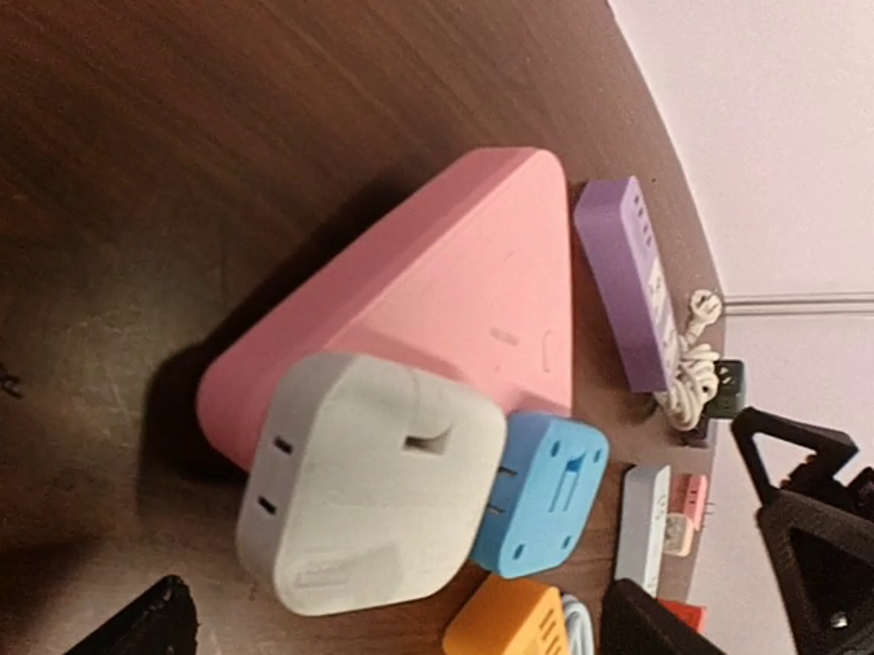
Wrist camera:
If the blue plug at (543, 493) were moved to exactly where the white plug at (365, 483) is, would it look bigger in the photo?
yes
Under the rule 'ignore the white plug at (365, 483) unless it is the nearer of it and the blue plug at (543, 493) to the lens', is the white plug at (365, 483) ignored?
no
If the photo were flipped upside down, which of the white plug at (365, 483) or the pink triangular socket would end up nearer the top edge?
the white plug
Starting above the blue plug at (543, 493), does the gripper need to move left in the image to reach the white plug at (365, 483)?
yes
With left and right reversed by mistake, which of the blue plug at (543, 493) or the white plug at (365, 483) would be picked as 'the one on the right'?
the white plug
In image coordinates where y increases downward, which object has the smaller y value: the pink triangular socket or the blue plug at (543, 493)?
the pink triangular socket
